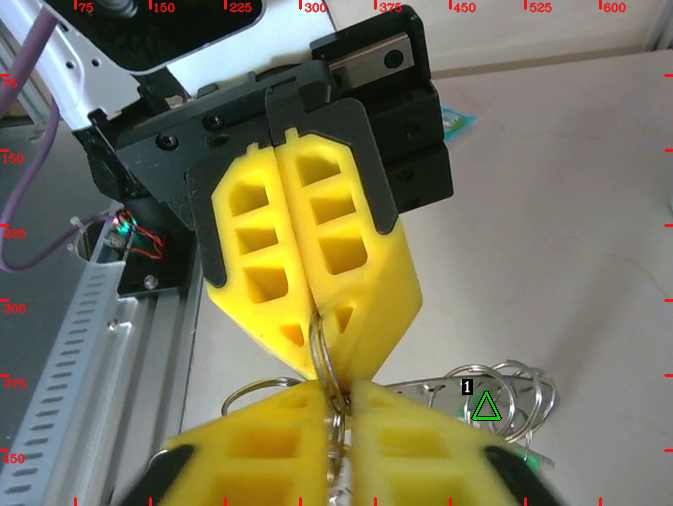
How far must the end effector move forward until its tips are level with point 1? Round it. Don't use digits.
Fourteen centimetres
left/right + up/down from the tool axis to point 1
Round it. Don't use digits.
Ten centimetres to the right, fifteen centimetres down
